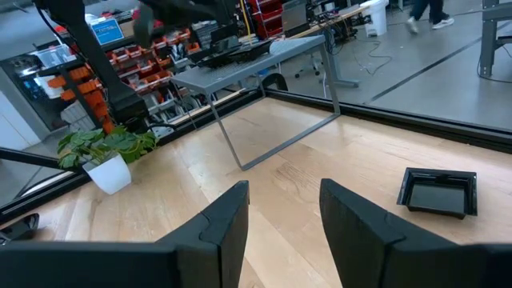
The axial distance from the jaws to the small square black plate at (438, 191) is 14 centimeters.
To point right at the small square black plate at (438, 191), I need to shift 18 centimeters right and 8 centimeters down.
